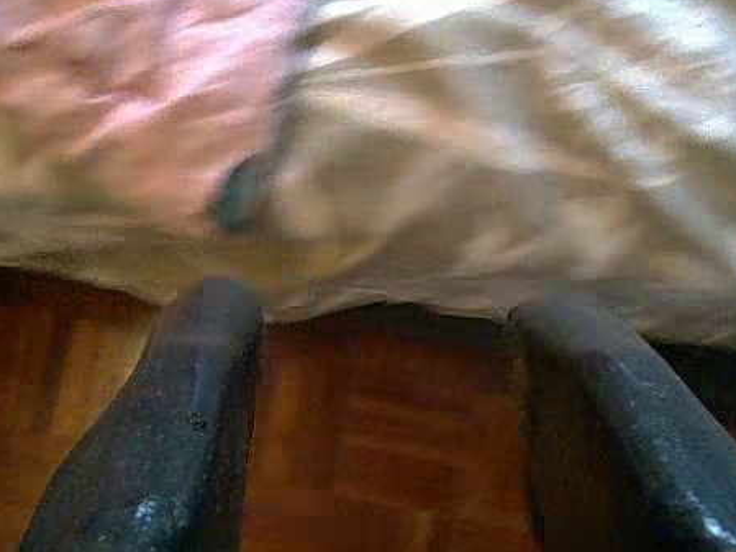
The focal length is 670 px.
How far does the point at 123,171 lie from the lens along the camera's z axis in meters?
0.28

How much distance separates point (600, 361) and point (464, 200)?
22.3 centimetres

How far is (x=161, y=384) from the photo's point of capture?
68 millimetres

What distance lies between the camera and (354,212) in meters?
0.30

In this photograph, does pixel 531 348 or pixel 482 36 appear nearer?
pixel 531 348

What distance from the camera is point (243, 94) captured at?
0.28 meters

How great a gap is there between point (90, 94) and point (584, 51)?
0.21 meters

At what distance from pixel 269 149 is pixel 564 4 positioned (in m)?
0.14

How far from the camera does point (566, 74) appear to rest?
0.28 metres

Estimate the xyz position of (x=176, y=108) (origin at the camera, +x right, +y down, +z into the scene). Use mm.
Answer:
(-80, -69, 271)

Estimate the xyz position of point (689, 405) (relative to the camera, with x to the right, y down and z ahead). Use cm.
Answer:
(3.3, 1.3, 7.0)

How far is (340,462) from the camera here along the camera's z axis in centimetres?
71.9

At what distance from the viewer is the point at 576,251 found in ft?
0.99

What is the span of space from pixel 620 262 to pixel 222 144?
7.20 inches

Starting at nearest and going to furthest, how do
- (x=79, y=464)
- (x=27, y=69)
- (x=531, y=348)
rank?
(x=79, y=464) → (x=531, y=348) → (x=27, y=69)

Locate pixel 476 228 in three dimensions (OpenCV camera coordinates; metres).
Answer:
(0.048, -0.022, 0.302)

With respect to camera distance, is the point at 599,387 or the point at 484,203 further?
the point at 484,203

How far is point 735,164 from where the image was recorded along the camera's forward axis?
283 millimetres

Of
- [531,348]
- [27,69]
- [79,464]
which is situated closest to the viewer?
[79,464]

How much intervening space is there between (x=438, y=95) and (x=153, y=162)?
124 mm

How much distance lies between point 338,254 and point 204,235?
6.5cm

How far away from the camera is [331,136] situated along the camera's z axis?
289 millimetres

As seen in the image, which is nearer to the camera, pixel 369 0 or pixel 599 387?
pixel 599 387
